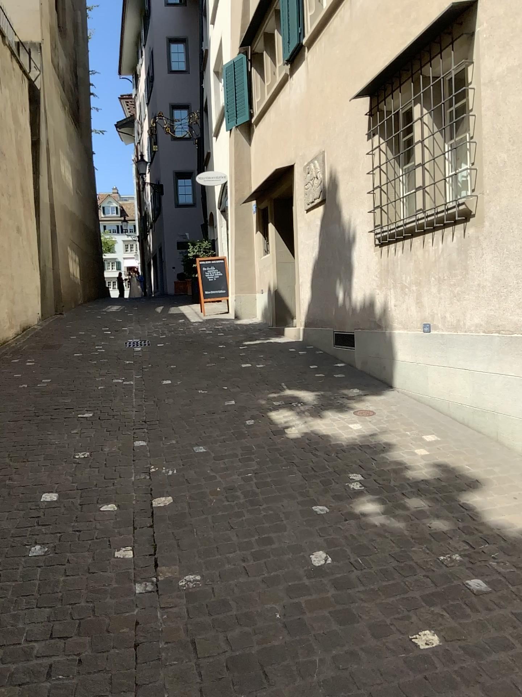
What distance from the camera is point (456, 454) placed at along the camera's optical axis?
3807 mm

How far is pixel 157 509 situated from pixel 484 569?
171cm

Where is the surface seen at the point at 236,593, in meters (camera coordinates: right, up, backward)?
(-0.11, -1.05, -2.47)

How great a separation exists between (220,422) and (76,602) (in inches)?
94.6

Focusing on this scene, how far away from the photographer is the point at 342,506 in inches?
126

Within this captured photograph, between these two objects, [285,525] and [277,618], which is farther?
[285,525]

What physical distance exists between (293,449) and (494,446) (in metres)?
1.36

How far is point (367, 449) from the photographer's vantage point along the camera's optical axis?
158 inches

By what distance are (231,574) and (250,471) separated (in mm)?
1160

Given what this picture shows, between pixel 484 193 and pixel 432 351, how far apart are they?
1368mm

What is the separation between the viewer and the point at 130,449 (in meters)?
4.16

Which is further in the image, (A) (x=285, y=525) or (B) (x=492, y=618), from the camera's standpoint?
(A) (x=285, y=525)

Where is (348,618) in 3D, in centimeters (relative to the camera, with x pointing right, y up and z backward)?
(34, -106, -228)

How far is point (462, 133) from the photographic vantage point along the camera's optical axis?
14.6 ft

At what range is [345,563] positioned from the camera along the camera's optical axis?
8.71ft

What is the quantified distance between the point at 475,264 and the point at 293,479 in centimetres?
205

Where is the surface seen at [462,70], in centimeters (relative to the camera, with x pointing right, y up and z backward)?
(153, 211, -445)

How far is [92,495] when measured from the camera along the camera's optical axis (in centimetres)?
343

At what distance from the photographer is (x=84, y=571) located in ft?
8.68

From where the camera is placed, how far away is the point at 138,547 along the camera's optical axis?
2.86 m
